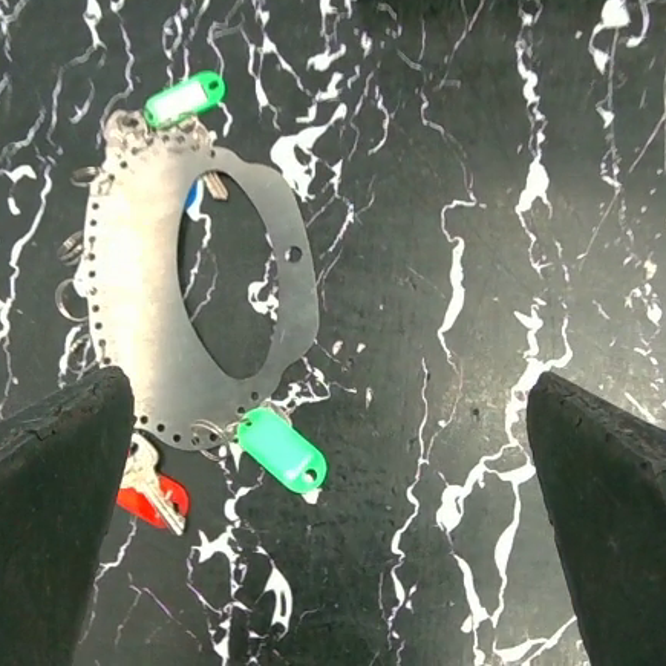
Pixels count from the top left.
If the gripper must move toward the red-headed key located at 149,501, should it shift right or left in this view?
left
Suppose the picture is drawn on a screen starting at its top row. Which shows up first, the green key located at 184,97 or the red-headed key located at 149,501?
the green key
Rejecting the object shown higher in the frame, which of the green key located at 184,97 or the red-headed key located at 149,501 would be chosen?
the red-headed key
